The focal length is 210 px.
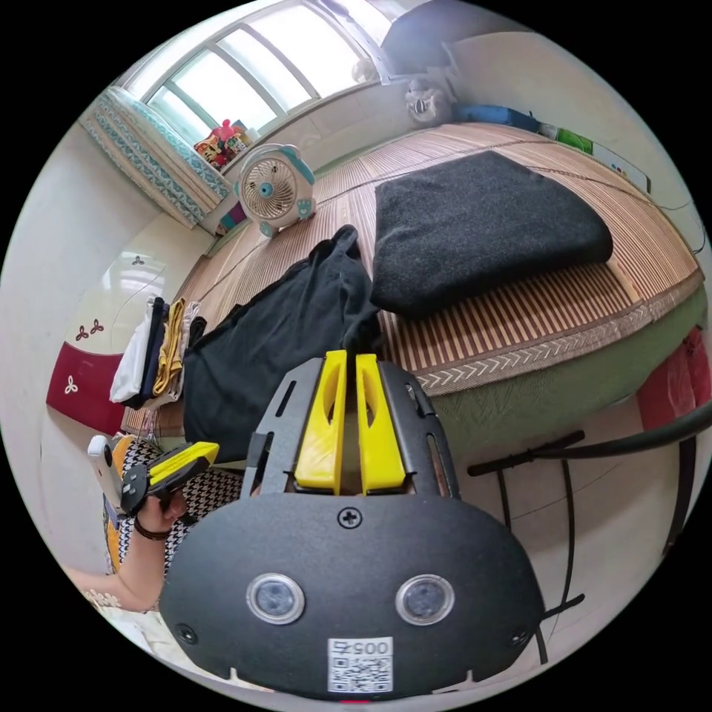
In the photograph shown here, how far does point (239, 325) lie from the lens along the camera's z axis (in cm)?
47.9

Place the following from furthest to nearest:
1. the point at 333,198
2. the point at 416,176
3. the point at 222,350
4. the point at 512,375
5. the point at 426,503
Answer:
the point at 333,198
the point at 222,350
the point at 416,176
the point at 512,375
the point at 426,503

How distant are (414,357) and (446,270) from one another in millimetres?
115

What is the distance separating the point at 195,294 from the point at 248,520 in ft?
5.218

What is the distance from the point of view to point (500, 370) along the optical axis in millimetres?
197

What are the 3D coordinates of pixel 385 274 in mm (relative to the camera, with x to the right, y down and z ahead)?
(35, -111, 262)

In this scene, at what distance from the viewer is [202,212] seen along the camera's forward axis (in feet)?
4.182

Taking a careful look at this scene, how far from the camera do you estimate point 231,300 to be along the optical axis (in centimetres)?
63.2

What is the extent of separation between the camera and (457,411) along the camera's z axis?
21.9 centimetres

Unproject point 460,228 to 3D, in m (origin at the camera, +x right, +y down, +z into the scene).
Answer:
(0.151, -0.192, 0.249)

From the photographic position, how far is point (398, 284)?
0.818ft

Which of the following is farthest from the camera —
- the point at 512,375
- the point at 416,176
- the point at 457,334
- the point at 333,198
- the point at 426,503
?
the point at 333,198

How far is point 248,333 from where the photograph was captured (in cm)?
44.7

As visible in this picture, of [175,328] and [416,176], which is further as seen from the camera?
[175,328]

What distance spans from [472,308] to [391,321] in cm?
11.4

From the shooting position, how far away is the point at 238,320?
493mm

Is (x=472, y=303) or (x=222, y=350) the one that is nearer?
(x=472, y=303)

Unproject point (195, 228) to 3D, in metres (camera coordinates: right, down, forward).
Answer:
(-1.568, -1.241, 1.376)

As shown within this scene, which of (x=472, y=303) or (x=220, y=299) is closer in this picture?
(x=472, y=303)

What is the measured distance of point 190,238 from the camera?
1.324 metres

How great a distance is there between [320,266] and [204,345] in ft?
1.421

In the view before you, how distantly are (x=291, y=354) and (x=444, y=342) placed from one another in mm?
249

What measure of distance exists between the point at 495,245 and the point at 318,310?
29.7 centimetres
